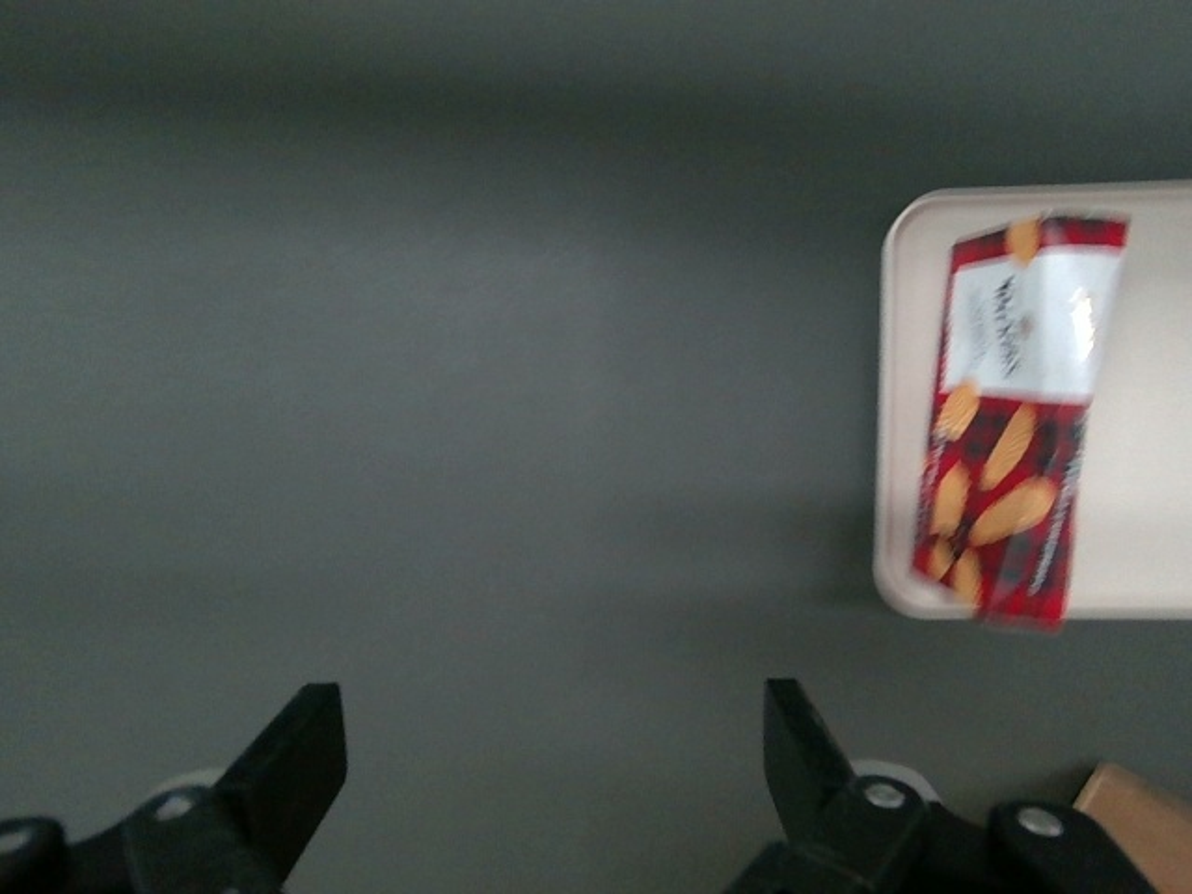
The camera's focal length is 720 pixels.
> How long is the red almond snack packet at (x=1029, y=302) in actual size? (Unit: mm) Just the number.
208
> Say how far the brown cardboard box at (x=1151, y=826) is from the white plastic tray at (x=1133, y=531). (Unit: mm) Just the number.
178
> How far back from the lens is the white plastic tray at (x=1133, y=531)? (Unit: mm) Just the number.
466
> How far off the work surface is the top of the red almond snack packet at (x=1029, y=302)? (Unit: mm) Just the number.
107
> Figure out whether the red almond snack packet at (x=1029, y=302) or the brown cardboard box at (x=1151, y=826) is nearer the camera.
red almond snack packet
